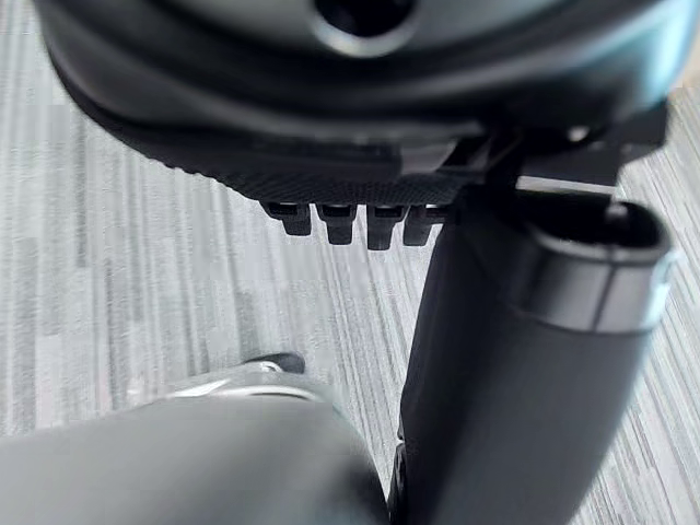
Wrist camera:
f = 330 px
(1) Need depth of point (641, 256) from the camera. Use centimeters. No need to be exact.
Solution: 4 centimeters.
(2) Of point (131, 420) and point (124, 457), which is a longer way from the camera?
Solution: Point (131, 420).
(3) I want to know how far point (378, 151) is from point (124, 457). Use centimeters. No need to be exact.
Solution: 9 centimeters.
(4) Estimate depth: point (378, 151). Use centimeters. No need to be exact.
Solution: 5 centimeters.
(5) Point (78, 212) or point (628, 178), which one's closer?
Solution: Point (78, 212).
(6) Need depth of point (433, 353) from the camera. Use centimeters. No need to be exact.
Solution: 5 centimeters.
